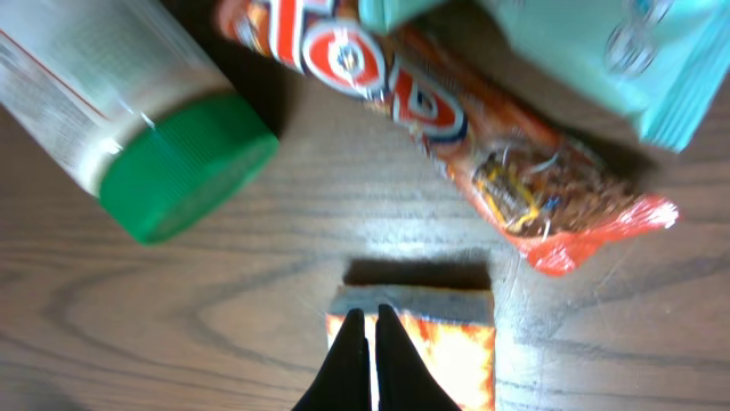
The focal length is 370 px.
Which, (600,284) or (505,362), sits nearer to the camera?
(600,284)

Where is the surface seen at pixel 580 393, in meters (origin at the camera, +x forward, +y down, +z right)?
(0.173, 0.089, 0.103)

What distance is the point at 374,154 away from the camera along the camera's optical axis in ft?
0.530

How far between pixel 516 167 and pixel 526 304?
7.1cm

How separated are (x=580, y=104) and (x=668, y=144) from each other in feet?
0.124

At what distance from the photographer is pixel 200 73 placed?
130 mm

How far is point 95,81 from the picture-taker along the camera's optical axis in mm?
110

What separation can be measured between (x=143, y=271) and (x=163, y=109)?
14.1 centimetres

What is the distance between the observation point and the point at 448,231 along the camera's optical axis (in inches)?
6.46

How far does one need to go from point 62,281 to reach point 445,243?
0.814ft

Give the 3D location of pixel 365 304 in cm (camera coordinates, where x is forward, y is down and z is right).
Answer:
(16.2, 4.4, 0.2)

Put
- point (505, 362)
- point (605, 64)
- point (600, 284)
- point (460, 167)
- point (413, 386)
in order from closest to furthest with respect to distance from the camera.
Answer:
point (413, 386) → point (605, 64) → point (460, 167) → point (600, 284) → point (505, 362)

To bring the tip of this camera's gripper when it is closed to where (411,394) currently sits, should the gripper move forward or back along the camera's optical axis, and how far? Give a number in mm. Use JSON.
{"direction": "back", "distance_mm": 39}

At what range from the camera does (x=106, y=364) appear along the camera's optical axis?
10.06 inches

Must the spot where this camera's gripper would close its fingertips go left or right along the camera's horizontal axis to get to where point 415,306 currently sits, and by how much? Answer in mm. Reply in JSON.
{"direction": "right", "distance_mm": 23}

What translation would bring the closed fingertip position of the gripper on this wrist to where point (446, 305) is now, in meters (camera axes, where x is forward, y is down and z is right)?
(0.059, 0.007, 0.035)

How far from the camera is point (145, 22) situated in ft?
0.406

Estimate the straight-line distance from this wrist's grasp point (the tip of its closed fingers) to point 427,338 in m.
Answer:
0.062

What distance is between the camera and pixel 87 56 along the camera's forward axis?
0.110 m

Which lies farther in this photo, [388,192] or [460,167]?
[388,192]

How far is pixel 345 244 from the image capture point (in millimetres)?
179

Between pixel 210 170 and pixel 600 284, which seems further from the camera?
pixel 600 284

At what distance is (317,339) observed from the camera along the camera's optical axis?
7.94 inches

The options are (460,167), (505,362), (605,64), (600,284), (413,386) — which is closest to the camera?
(413,386)

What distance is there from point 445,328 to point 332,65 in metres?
0.107

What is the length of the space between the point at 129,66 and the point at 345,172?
0.089 m

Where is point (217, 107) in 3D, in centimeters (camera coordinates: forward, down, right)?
(12.7, -3.3, -5.0)
